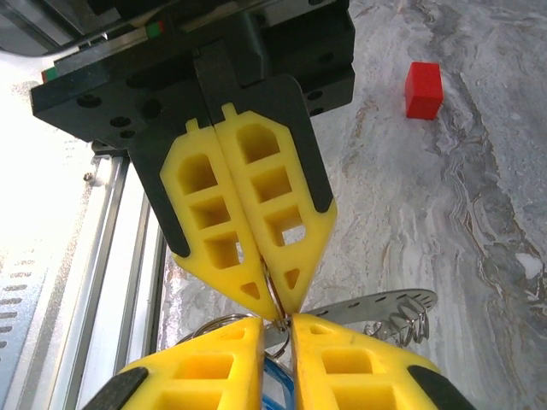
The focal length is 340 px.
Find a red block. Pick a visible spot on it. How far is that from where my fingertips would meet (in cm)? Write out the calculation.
Where the fingertips would meet: at (278, 331), depth ≈ 9.3 cm
Red block: at (422, 85), depth ≈ 34.3 cm
Forward = object depth - fingertip depth = 34.3 - 9.3 = 25.0 cm
Right of the fingertips ≈ 15.2 cm
Down from the fingertips ≈ -15.9 cm
Straight-line distance = sqrt(forward^2 + right^2 + down^2) = sqrt(25.0^2 + 15.2^2 + (-15.9)^2) = 33.3 cm
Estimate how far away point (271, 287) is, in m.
0.099
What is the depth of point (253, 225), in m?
0.095
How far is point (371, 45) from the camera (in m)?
0.438
